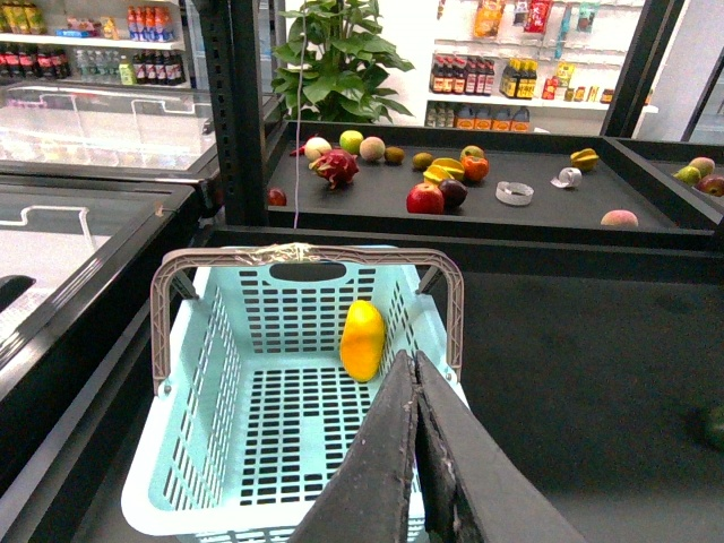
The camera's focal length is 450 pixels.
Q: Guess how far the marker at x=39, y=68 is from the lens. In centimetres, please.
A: no marker in view
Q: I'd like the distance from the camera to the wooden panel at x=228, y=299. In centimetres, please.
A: can't see any wooden panel
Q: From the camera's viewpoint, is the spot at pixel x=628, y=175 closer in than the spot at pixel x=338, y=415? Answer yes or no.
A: no
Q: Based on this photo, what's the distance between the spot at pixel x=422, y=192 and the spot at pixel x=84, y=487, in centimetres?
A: 95.2 cm
